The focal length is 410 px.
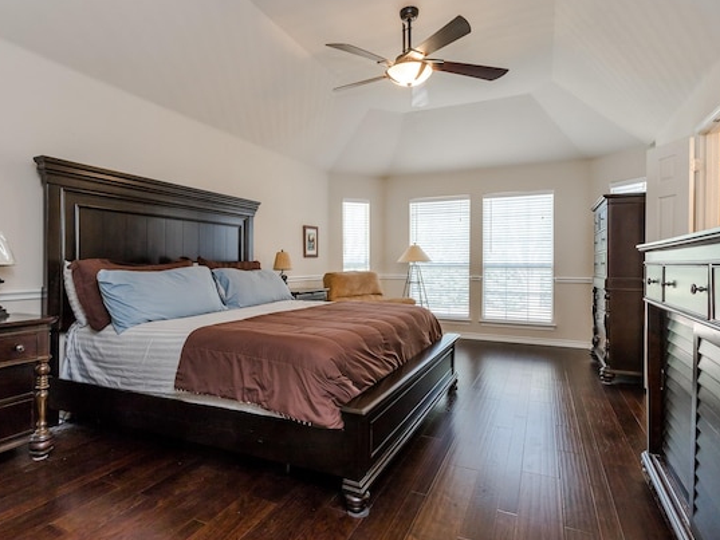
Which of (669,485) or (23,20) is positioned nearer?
(669,485)

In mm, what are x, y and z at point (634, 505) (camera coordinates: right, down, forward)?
(1289, 1109, 1987)

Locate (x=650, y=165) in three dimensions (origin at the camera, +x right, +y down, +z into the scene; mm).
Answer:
(2473, -891, 3595)

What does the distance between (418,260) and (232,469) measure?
13.9ft

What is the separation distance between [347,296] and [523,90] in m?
3.30

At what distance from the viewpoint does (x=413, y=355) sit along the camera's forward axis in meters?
2.92

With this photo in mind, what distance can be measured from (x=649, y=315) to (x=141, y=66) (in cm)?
384

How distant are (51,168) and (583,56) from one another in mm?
4410

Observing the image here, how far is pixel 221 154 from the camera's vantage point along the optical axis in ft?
14.3

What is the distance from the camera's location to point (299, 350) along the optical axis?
200cm

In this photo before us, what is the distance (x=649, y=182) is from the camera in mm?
3645

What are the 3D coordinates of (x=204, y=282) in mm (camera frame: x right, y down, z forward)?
(-1243, 96, 3257)

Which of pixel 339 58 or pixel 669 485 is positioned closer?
pixel 669 485

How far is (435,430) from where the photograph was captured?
2855 millimetres

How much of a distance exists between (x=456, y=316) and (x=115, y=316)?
4.88 m

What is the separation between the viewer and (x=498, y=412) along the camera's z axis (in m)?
3.21

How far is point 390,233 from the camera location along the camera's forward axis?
678cm

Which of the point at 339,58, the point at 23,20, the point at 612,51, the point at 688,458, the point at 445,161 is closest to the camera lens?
the point at 688,458

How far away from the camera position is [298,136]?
512 centimetres

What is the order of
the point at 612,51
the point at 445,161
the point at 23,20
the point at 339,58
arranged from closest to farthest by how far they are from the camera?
the point at 23,20 → the point at 612,51 → the point at 339,58 → the point at 445,161

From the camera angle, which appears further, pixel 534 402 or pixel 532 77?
pixel 532 77

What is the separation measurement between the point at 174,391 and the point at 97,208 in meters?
1.65

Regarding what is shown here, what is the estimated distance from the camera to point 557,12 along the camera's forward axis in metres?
3.30
